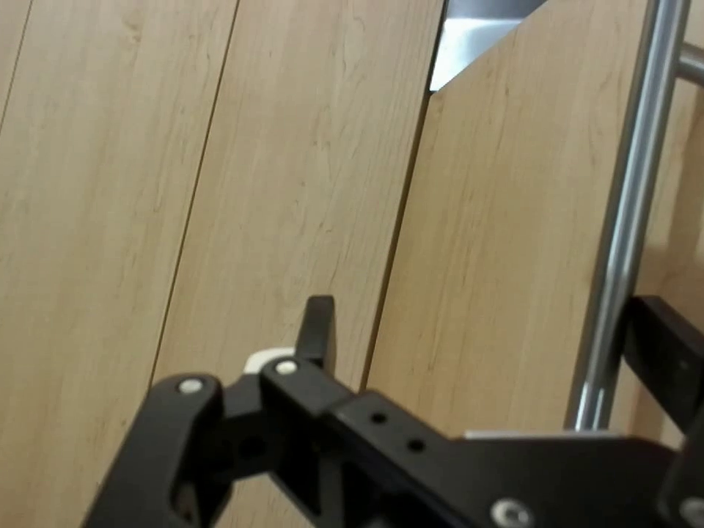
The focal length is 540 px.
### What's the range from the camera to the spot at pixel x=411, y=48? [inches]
20.0 in from the camera.

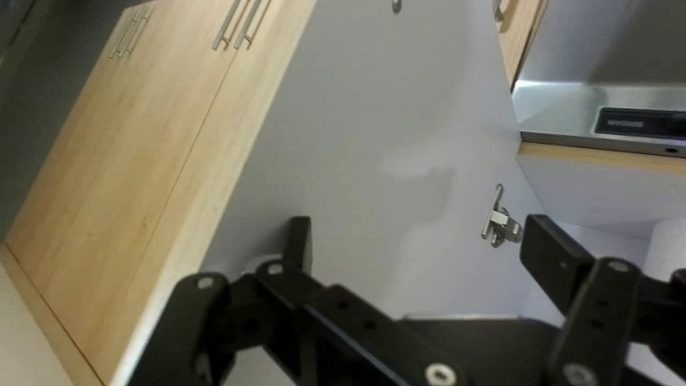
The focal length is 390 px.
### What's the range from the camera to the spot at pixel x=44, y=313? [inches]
39.7 in from the camera.

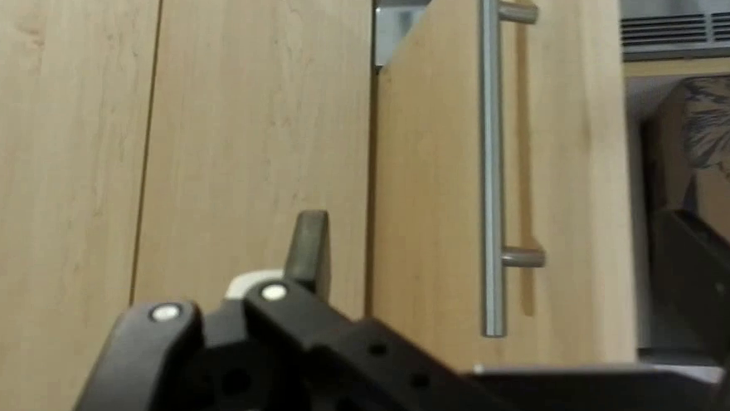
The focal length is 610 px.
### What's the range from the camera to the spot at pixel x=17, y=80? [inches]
28.9 in from the camera.

